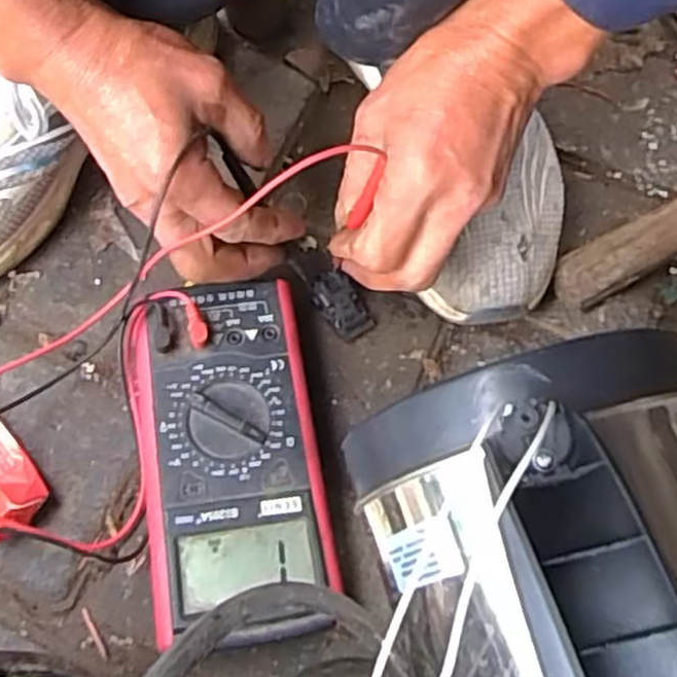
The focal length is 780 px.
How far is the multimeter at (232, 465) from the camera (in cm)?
39.8
